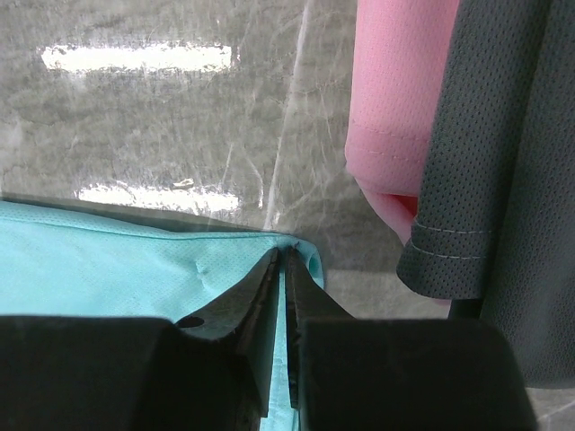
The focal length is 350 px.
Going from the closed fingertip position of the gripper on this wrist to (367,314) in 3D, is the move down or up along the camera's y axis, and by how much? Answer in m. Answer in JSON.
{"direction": "down", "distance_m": 0.028}

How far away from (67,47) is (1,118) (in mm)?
44

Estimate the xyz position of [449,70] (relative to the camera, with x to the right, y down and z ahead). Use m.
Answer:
(0.033, -0.030, 0.074)

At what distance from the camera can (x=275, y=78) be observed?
121mm

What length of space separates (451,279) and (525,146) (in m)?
0.035

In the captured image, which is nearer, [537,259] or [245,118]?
[537,259]

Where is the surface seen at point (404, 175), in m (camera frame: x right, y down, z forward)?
(0.033, -0.012, 0.107)

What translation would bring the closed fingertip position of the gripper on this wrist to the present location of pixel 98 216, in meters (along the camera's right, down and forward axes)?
(-0.080, -0.017, 0.003)

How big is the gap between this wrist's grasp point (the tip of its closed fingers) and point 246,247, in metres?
0.016

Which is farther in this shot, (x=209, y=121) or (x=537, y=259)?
(x=209, y=121)

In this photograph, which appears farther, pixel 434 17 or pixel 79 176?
pixel 79 176

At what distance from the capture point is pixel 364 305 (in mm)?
159

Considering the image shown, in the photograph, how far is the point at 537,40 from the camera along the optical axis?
7.1 centimetres

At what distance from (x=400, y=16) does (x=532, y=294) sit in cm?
7.7

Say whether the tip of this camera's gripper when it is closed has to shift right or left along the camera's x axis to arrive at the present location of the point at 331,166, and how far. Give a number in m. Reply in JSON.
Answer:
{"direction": "right", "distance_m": 0.019}

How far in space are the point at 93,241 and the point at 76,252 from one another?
0.042 feet

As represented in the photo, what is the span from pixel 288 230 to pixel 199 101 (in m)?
0.060

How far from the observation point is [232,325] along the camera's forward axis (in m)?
0.072

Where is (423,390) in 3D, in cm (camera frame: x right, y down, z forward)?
(1.1, 1.5, 3.0)

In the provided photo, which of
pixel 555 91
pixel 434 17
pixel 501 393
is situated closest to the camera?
pixel 501 393

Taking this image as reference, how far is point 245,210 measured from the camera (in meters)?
0.145

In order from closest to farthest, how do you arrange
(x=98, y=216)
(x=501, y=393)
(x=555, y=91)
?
(x=501, y=393), (x=555, y=91), (x=98, y=216)

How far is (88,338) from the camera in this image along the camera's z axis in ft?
0.108

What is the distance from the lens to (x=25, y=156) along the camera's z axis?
0.474ft

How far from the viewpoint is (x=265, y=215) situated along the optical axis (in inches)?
5.70

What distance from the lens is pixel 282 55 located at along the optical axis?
118mm

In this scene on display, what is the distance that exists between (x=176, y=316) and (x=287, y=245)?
7.1 cm
